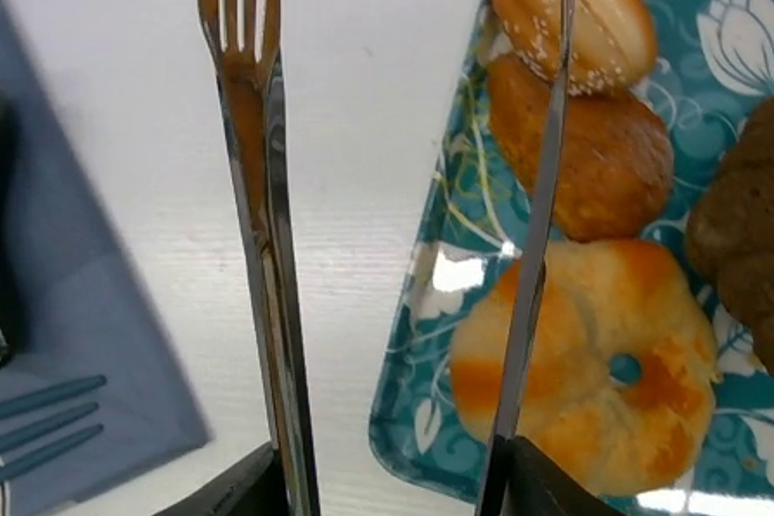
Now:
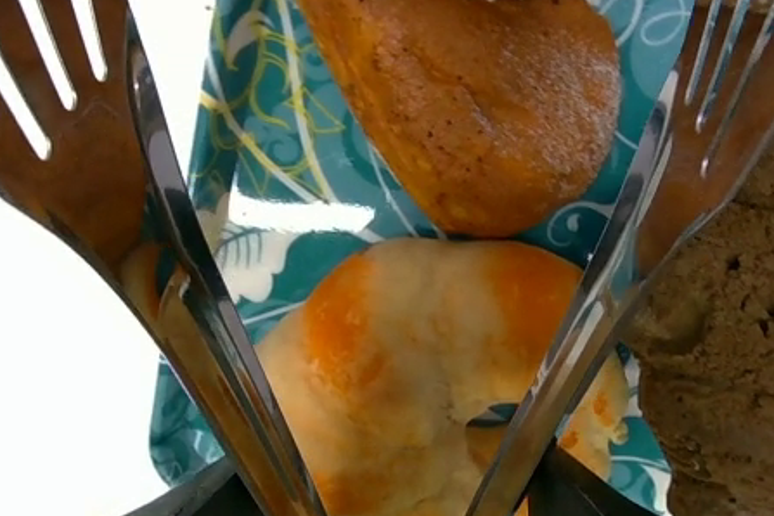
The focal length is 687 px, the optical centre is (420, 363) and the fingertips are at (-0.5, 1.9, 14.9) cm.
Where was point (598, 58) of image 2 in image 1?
[656, 129]
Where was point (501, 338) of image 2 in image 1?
[625, 277]
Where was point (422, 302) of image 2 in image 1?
[572, 260]
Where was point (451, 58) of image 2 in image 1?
[578, 126]
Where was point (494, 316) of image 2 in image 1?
[619, 266]
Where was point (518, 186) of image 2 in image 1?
[622, 188]
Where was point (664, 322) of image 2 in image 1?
[721, 231]
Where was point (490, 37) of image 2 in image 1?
[598, 116]
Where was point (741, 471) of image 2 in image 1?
out of view
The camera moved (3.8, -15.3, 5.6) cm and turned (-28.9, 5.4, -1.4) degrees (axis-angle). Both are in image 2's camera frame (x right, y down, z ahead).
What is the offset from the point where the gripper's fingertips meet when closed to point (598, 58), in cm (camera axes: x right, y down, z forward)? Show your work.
Same point in image 1: (656, 129)
Lens distortion: small
Corrected for the turn = (656, 129) rotated by (28.9, -5.4, 1.4) degrees = (674, -362)
Shift in y = -362 - 58 = -420 px
Pixels from centre = -362 - 363 = -725 px
Depth = (focal length · move down - pixels from centre · move ahead) / shift = (687 · (-15.3) - (-725) · 5.6) / (-420) = (-10511.1 - (-4060)) / (-420) = -6451.1 / (-420) = 15.4 cm
Right of the camera = (x - centre x) · depth / focal length = (598 - 420) · 15.4 / 687 = 4.0 cm
Down from the camera = (y - centre y) · depth / focal length = (58 - 363) · 15.4 / 687 = -6.8 cm
Offset = (right, down, depth) - fingertips = (4.0, -6.8, 15.4) - (-0.5, 1.9, 14.9) = (4.5, -8.7, 0.5) cm
Between the fingers? no
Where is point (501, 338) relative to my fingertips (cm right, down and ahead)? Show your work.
Same point in image 1: (625, 277)
Lens distortion: small
Corrected for the turn = (625, 277) rotated by (28.9, -5.4, 1.4) degrees = (599, -122)
Shift in y = -122 - 338 = -460 px
Pixels from centre = -122 - 363 = -485 px
Depth = (focal length · move down - pixels from centre · move ahead) / shift = (687 · (-15.3) - (-485) · 5.6) / (-460) = (-10511.1 - (-2716)) / (-460) = -7795.1 / (-460) = 16.9 cm
Right of the camera = (x - centre x) · depth / focal length = (501 - 420) · 16.9 / 687 = 2.0 cm
Down from the camera = (y - centre y) · depth / focal length = (338 - 363) · 16.9 / 687 = -0.6 cm
Offset = (right, down, depth) - fingertips = (2.0, -0.6, 16.9) - (-0.5, 1.9, 14.9) = (2.5, -2.5, 2.0) cm
Between the fingers? no
